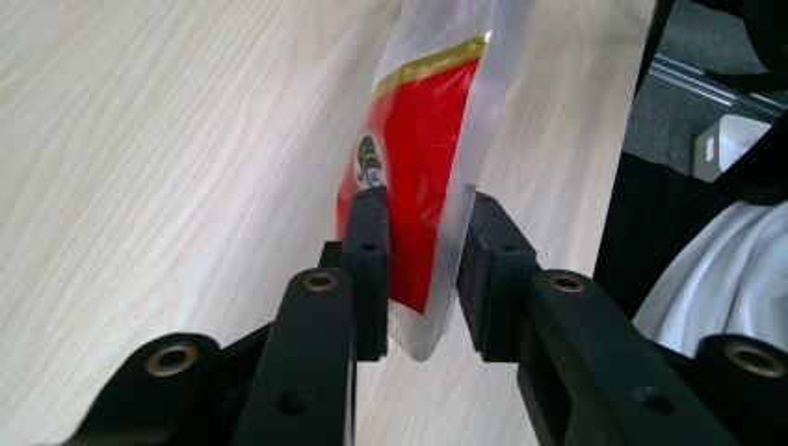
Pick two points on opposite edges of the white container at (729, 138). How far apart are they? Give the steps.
Physical span ≈ 19.5 cm
Opposite edges: (693, 170), (750, 119)
Apparent span = sqrt((750 - 693)^2 + (170 - 119)^2) = 76 px
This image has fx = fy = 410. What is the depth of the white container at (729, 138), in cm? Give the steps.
Depth = focal length * physical span / apparent span = 410 * 19.5 / 76 = 105.2 cm
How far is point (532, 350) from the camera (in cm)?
7.7
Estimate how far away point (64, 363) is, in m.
0.223
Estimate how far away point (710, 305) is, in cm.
29.7
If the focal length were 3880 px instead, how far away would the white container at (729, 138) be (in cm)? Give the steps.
Depth = focal length * physical span / apparent span = 3880 * 19.5 / 76 = 995.5 cm
